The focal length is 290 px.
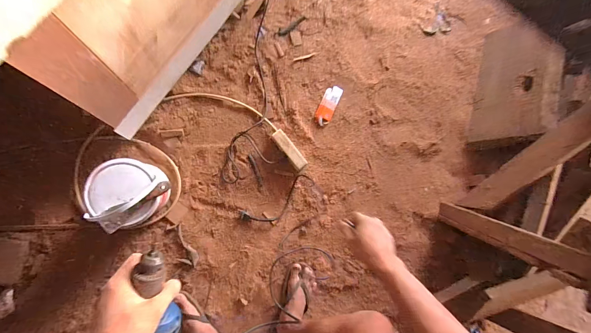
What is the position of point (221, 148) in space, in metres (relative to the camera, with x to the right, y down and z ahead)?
(-0.259, -0.063, 1.013)

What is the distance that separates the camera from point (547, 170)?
3.145ft

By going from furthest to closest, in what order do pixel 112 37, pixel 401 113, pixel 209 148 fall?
pixel 401 113
pixel 209 148
pixel 112 37

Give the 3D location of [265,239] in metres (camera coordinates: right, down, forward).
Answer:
(-0.107, 0.259, 1.025)

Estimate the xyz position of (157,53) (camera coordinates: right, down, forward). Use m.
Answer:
(-0.379, -0.310, 0.794)

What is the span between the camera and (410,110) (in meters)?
1.185

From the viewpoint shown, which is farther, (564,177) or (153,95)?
(564,177)

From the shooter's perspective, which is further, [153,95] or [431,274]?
[431,274]

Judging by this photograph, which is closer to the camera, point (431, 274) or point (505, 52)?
point (431, 274)

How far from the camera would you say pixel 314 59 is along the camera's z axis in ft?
3.580

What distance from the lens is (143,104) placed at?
0.862 meters

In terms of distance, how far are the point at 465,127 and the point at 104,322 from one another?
132.2 cm

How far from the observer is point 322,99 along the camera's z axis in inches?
42.97

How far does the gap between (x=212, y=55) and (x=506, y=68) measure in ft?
4.019

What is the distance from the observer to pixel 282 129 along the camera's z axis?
1047 mm

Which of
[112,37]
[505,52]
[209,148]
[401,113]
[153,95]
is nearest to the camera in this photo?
[112,37]

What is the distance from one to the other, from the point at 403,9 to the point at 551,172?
83.4cm

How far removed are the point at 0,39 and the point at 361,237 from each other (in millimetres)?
659

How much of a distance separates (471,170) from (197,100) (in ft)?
3.510

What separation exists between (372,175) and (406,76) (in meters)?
0.440

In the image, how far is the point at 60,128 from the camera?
885 millimetres

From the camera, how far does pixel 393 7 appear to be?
1.209 m

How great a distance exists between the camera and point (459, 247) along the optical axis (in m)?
1.058
